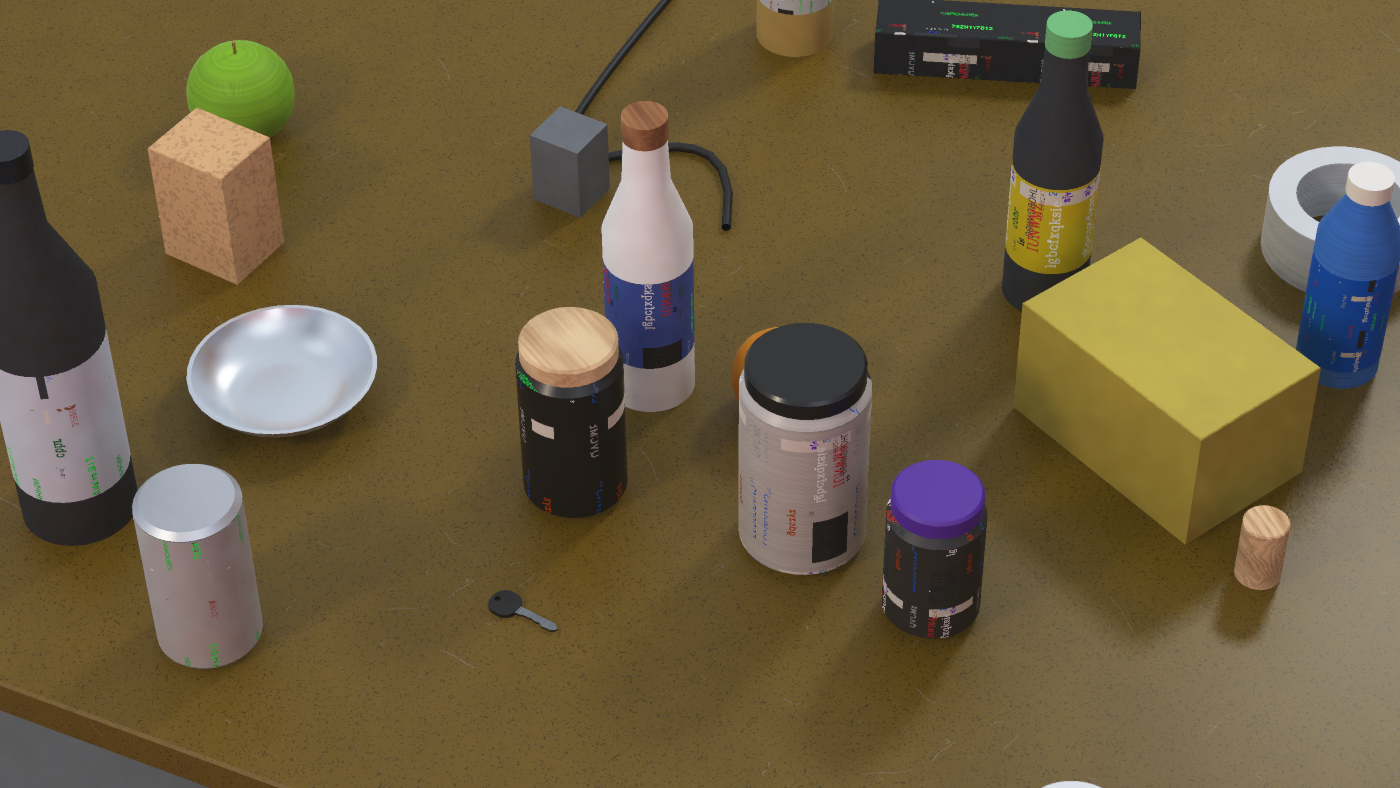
The distance between the lens and the can at column 198, row 565 is 178 cm.
The range from the camera to the box at column 1164, row 388 is 189 cm.
From the block at column 570, row 161 to the surface at column 264, row 343 it is 26 cm.
Seen from the camera, the key at column 514, row 607 lies at a depth of 188 cm.
The camera depth at the block at column 570, row 161 is 213 cm.
From the viewpoint of this photo, the surface at column 716, row 111 is 225 cm away.
The vector from the can at column 198, row 565 to the box at column 1164, row 388 has a length of 62 cm.
